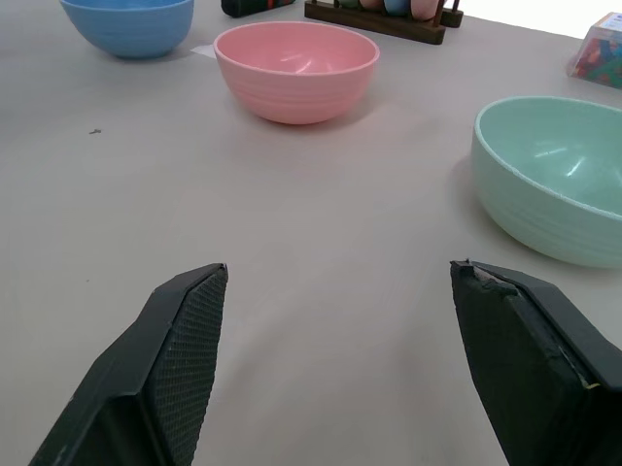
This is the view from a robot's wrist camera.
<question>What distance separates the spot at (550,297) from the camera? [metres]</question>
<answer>I'd estimate 0.071 m.</answer>
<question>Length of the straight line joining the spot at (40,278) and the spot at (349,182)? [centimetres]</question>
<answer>It comes to 19.1 cm.</answer>
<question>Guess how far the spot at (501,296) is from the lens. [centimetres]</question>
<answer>About 7.5 cm from the camera.</answer>
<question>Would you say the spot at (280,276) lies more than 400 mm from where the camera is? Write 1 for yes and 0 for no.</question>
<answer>0</answer>
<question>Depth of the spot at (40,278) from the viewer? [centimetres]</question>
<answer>The depth is 19.1 cm.</answer>
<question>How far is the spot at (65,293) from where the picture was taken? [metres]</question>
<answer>It's 0.184 m away.</answer>
